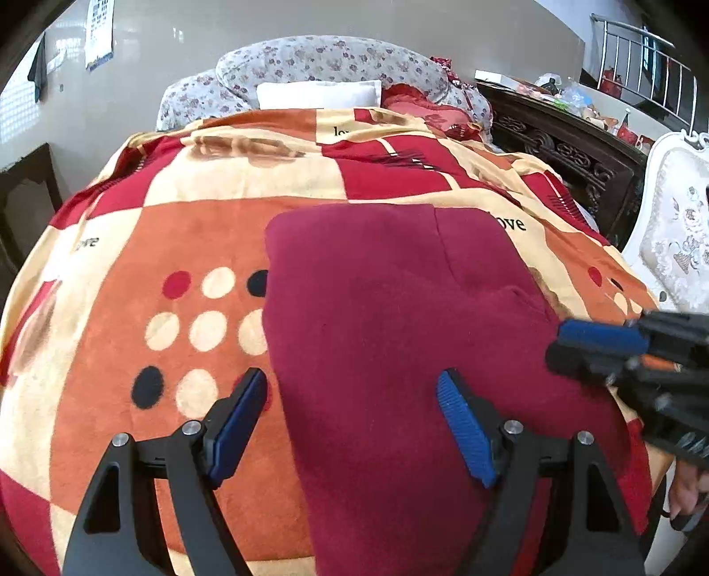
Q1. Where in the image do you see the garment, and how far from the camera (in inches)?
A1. x=390, y=319, 5 in

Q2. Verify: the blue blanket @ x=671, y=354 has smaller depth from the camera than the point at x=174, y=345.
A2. not in the image

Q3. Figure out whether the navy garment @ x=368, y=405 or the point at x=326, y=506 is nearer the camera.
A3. can't see any navy garment

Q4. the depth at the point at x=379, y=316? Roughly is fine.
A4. roughly 5 in

